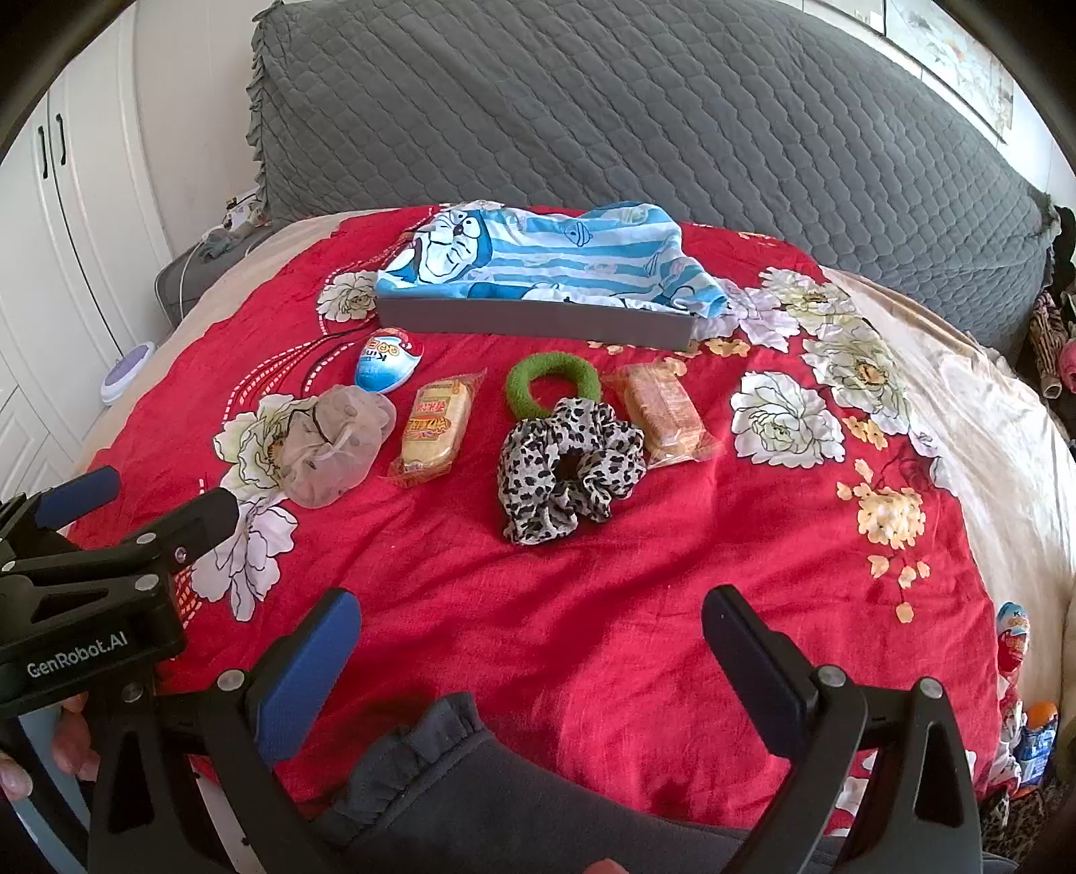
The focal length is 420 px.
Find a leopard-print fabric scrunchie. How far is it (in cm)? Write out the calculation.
Pixel: (543, 505)
Opposite edges: (552, 413), (583, 516)
Span in the image = sqrt((583 - 552)^2 + (516 - 413)^2) = 108 px
True span: about 5.9 cm
Depth = focal length * true span / span in the image = 420 * 5.9 / 108 = 22.9 cm
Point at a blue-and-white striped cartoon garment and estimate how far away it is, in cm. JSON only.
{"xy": [622, 256], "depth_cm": 41.5}
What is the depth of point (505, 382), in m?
0.297
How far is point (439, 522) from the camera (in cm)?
22.7
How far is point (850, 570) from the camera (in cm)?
18.0
